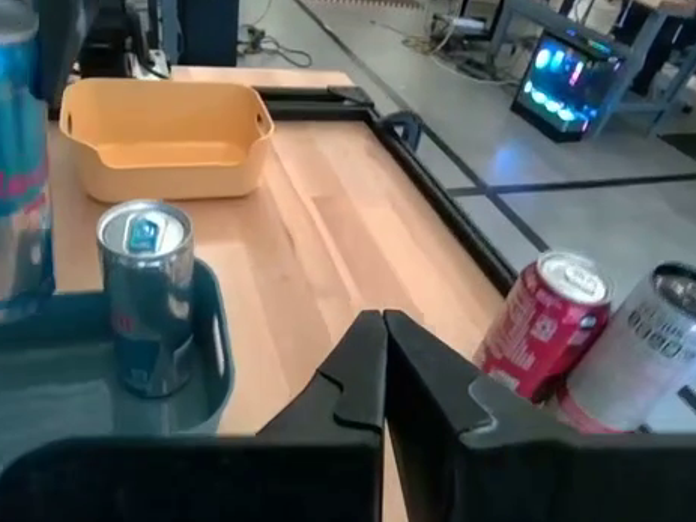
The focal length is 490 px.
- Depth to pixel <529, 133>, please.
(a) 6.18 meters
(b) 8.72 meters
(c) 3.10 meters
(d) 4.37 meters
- c
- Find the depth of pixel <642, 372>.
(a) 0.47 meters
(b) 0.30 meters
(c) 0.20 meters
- b
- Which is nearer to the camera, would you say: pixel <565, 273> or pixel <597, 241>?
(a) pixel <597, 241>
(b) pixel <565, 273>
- b
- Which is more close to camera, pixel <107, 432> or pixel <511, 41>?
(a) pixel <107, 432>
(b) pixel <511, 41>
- a
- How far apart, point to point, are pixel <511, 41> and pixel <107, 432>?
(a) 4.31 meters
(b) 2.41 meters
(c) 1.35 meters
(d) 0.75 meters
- a
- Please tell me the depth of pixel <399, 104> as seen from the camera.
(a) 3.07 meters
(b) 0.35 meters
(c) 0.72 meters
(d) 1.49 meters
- a
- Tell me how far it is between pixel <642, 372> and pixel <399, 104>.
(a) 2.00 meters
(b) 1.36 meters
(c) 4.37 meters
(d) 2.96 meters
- d
